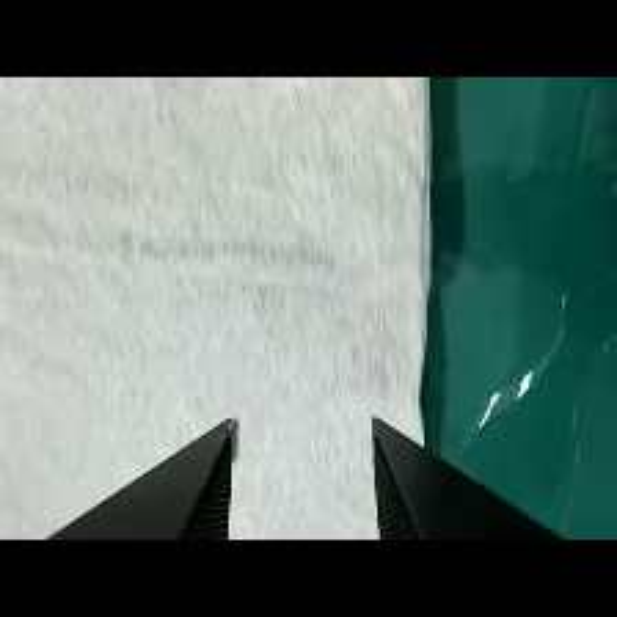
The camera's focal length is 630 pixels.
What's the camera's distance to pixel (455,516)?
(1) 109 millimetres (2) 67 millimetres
(1)

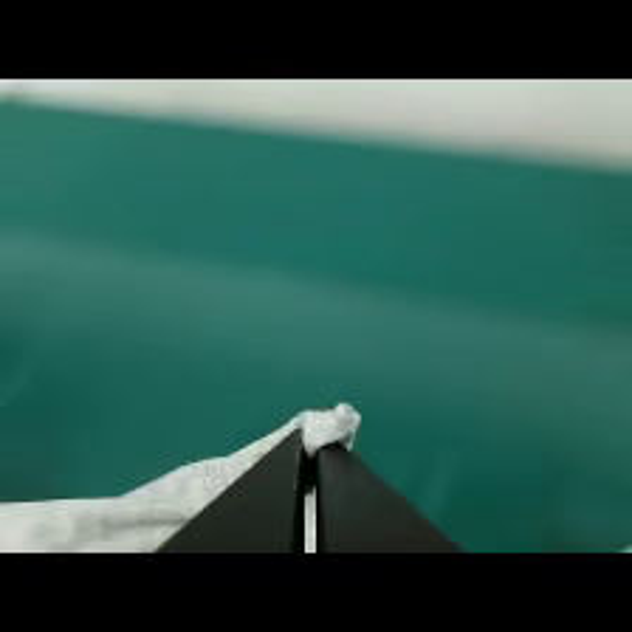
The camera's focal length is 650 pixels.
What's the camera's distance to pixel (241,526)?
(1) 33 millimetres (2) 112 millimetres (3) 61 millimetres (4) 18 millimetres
(2)

